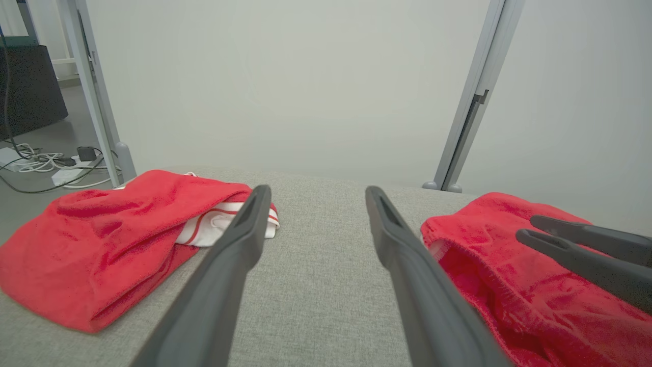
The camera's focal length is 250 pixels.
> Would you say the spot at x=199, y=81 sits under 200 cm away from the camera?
Yes.
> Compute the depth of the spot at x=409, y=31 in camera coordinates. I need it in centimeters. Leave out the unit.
54.7
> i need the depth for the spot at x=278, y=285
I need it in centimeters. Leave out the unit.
22.3
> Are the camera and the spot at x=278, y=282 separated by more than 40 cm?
No.
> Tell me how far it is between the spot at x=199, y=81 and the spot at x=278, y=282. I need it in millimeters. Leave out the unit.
619
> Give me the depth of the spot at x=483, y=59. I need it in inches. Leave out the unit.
22.0
